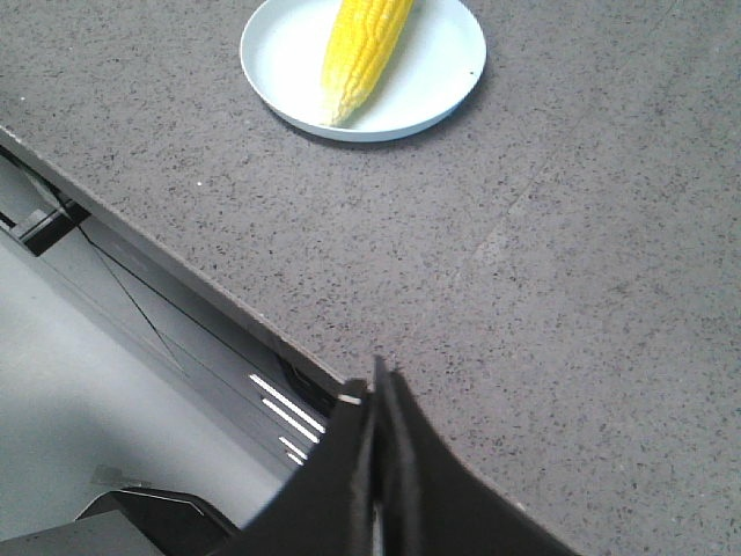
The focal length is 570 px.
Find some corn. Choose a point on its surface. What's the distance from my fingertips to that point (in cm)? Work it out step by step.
Where the fingertips would meet: pixel (381, 421), depth ≈ 11.7 cm
Corn: pixel (361, 48), depth ≈ 39.5 cm
Ahead = object depth - fingertip depth = 39.5 - 11.7 = 27.8 cm
Right of the fingertips ≈ -0.6 cm
Down from the fingertips ≈ -18.1 cm
Straight-line distance = √(ahead² + right² + down²) = √(27.8² + (-0.6)² + (-18.1)²) = 33.2 cm
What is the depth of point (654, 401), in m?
0.310
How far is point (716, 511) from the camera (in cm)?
28.1
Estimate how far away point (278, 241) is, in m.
0.362
